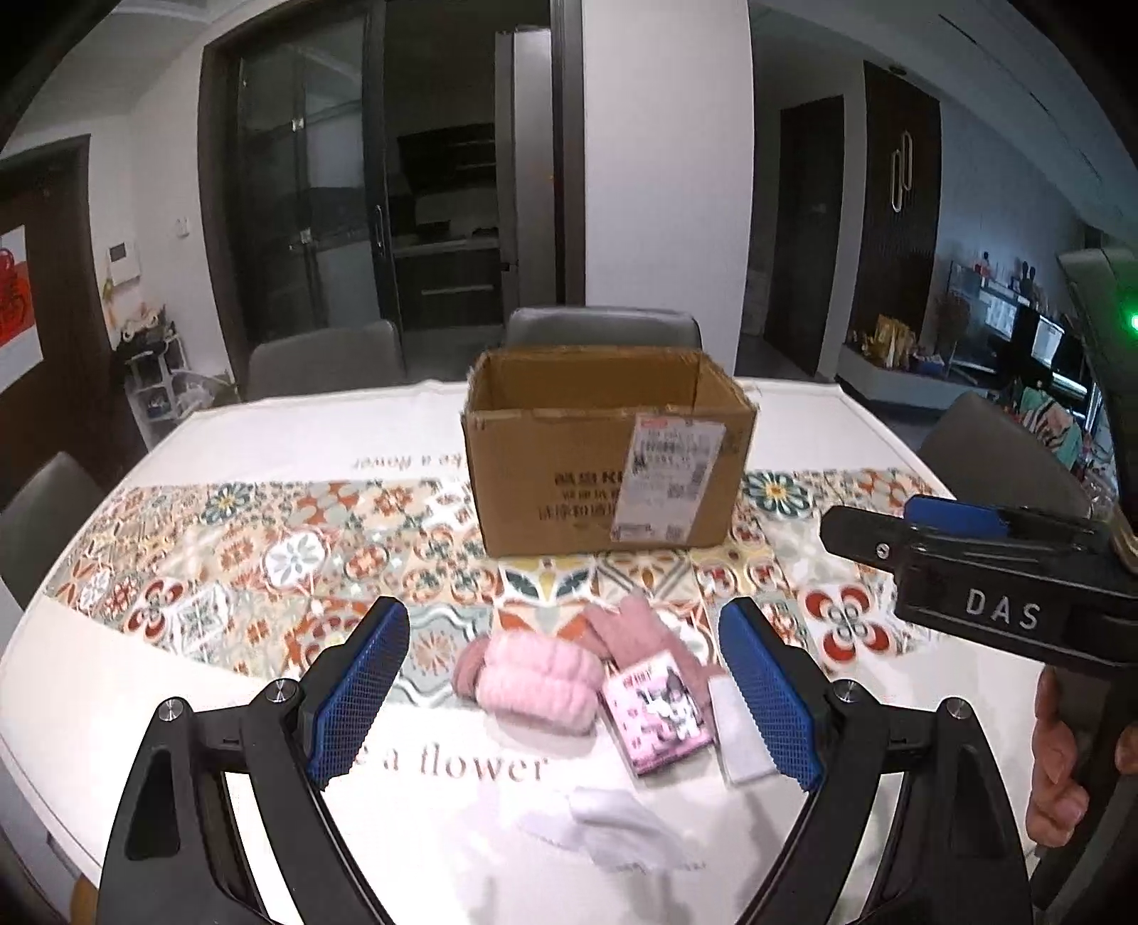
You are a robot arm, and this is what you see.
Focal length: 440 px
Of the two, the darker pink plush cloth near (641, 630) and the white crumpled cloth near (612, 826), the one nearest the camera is the white crumpled cloth.
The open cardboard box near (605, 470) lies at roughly 35 centimetres from the camera.
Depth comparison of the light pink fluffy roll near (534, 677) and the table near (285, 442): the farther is the table.
